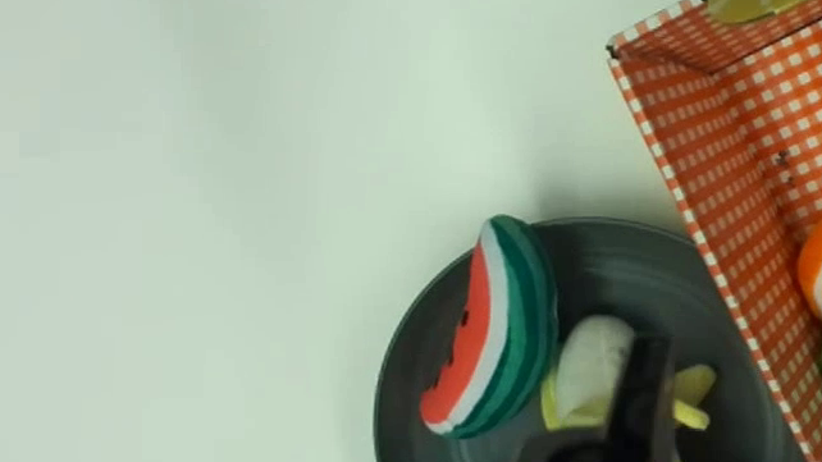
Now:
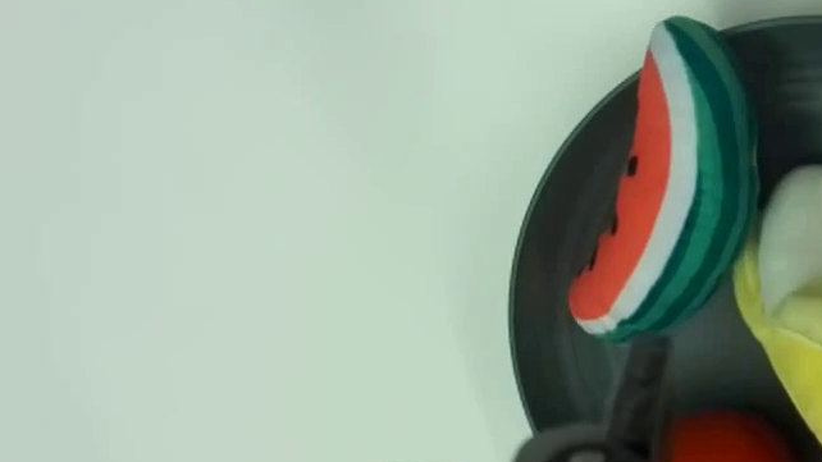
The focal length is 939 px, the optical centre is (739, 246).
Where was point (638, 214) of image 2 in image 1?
[467, 352]
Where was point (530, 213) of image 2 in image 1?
[393, 344]
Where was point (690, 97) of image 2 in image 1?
[505, 275]
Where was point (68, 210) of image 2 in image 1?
[15, 323]
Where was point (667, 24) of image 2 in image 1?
[491, 222]
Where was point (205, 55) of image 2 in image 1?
[143, 209]
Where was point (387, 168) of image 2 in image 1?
[285, 300]
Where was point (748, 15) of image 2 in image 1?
[552, 212]
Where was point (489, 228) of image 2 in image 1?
[364, 347]
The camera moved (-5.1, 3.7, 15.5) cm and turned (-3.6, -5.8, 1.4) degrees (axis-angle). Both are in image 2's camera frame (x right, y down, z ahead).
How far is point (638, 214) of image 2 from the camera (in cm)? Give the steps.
Same point in image 1: (467, 352)
Lens distortion: small
Corrected for the turn = (467, 352) rotated by (3.6, 5.8, -1.4) degrees = (570, 296)
Disparity in y = 296 - 214 = 82 px
Pixels from centre = 296 - 246 = 50 px
Depth = (focal length · move down - pixels from centre · move ahead) / disparity = (939 · 3.7 - 50 · 15.5) / 82 = (3474.3 - 775) / 82 = 2699.3 / 82 = 32.9 cm
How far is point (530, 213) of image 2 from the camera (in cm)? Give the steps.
Same point in image 1: (393, 344)
Lens distortion: small
Corrected for the turn = (393, 344) rotated by (3.6, 5.8, -1.4) degrees = (500, 289)
Disparity in y = 289 - 213 = 76 px
Pixels from centre = 289 - 246 = 43 px
Depth = (focal length · move down - pixels from centre · move ahead) / disparity = (939 · 3.7 - 43 · 15.5) / 76 = (3474.3 - 666.5) / 76 = 2807.8 / 76 = 36.9 cm
